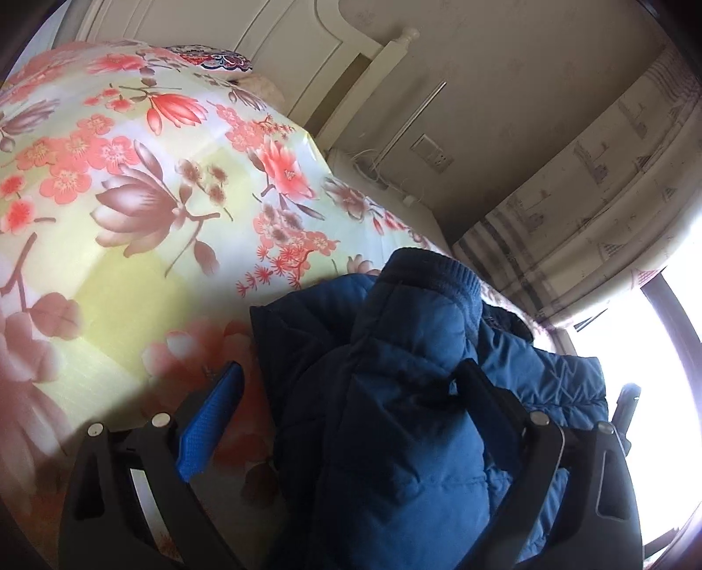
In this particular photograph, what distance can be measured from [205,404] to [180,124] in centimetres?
16.6

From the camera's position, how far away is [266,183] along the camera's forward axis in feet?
0.64

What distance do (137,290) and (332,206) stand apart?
0.604ft

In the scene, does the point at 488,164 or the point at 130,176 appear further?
the point at 488,164

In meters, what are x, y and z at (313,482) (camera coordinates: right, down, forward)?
(-0.014, 0.074, 0.083)

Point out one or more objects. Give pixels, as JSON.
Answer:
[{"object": "bright window", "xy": [650, 351]}]

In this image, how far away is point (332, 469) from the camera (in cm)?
7.9

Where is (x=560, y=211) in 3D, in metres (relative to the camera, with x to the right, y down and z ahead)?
(0.738, -0.265, 0.708)

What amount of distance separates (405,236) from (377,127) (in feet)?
2.56

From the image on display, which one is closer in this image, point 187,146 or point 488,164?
point 187,146

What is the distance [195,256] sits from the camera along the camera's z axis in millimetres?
120

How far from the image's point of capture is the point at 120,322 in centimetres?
7.7

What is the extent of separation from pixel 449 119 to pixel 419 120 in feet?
0.39

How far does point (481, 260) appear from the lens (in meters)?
0.88

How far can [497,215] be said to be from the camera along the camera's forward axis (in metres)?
0.86

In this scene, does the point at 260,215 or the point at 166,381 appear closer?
the point at 166,381

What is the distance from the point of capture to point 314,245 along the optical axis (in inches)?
7.34

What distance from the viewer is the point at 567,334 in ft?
1.83
